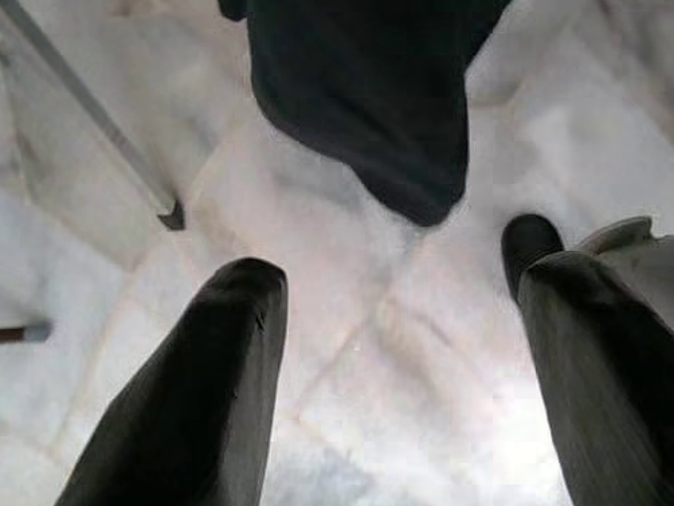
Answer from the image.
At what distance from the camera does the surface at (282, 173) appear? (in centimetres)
66.5 cm or so.
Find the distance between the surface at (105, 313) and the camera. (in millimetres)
737 mm from the camera.
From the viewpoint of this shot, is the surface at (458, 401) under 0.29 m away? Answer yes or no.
No.
